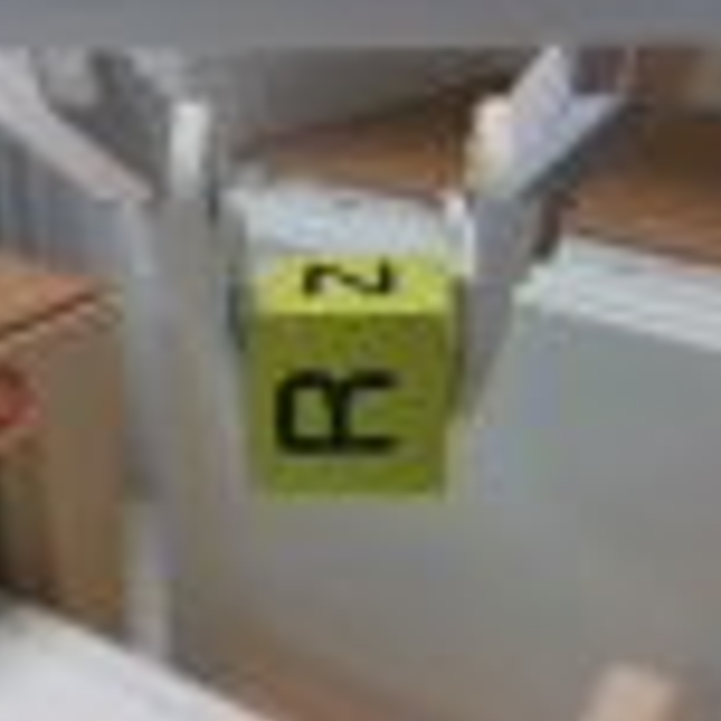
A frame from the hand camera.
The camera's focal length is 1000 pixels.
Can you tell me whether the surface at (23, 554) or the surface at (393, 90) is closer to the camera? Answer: The surface at (23, 554).
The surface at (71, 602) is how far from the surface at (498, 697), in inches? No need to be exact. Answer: 8 inches.
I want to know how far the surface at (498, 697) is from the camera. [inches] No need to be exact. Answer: 18 inches.
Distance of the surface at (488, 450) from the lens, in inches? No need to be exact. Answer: 17 inches.
